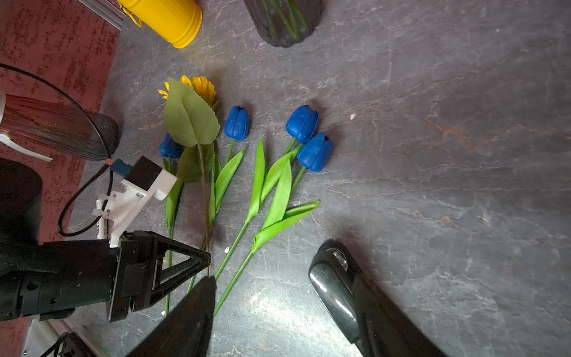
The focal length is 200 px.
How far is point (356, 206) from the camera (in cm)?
22.7
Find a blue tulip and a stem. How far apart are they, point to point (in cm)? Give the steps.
Blue tulip: pixel (304, 119), depth ≈ 23.8 cm
Stem: pixel (238, 273), depth ≈ 27.0 cm
Offset across the image ≈ 20.3 cm
Depth offset = 27.0 − 23.8 = 3.2 cm
Distance = √(offset across the image² + depth offset²) = √(20.3² + 3.2²) = 20.6 cm
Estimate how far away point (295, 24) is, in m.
0.27
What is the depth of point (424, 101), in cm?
21.4
